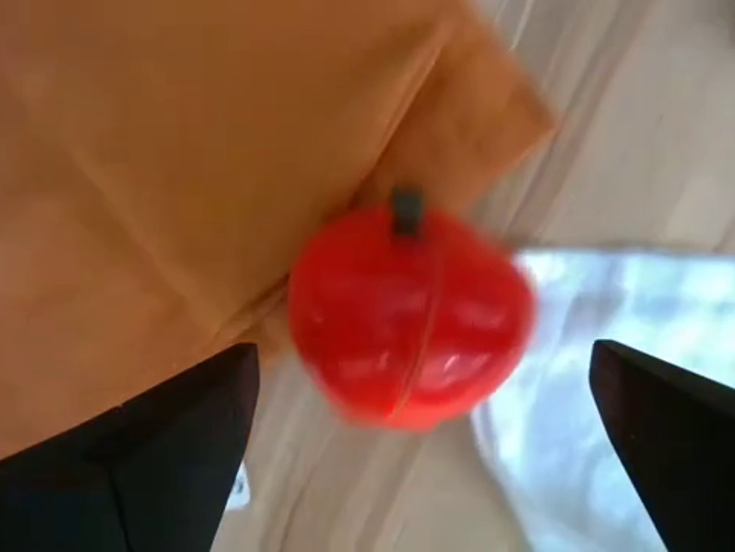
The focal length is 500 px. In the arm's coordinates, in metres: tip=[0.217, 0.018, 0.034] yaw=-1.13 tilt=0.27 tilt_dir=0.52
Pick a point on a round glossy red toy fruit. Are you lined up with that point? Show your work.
Round glossy red toy fruit: at (412, 301)
Going straight down, the gripper lands at: (431, 362)
Offset right in the picture ≈ -0.005 m
Offset up in the picture ≈ 0.013 m
Picture right, in the arm's axes = (cos(yaw), sin(yaw)) = (cos(-1.13), sin(-1.13)) = (0.427, -0.904)
Picture up, in the arm's axes = (-sin(yaw), cos(yaw)) = (0.904, 0.427)
Move = offset right × picture right + offset up × picture up = -0.005 × (0.427, -0.904) + 0.013 × (0.904, 0.427) = (0.010, 0.010) m
New position = tip + move = (0.217, 0.018) + (0.010, 0.010) = (0.227, 0.028) m
Length of the move = √(0.010² + 0.010²) = 0.014 m
Lined up (within 0.02 m)? 0.014 < 0.02, so yes
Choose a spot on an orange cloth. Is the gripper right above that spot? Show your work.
Orange cloth: at (133, 140)
Going straight down, the gripper lands at: (431, 362)
Offset right in the picture ≈ -0.086 m
Offset up in the picture ≈ 0.055 m
Picture right, in the arm's axes = (cos(yaw), sin(yaw)) = (cos(-1.13), sin(-1.13)) = (0.427, -0.904)
Picture up, in the arm's axes = (-sin(yaw), cos(yaw)) = (0.904, 0.427)
Move = offset right × picture right + offset up × picture up = -0.086 × (0.427, -0.904) + 0.055 × (0.904, 0.427) = (0.013, 0.101) m
New position = tip + move = (0.217, 0.018) + (0.013, 0.101) = (0.230, 0.119) m
Length of the move = √(0.013² + 0.101²) = 0.102 m
Lined up (within 0.02 m)? 0.102 ≥ 0.02, so no
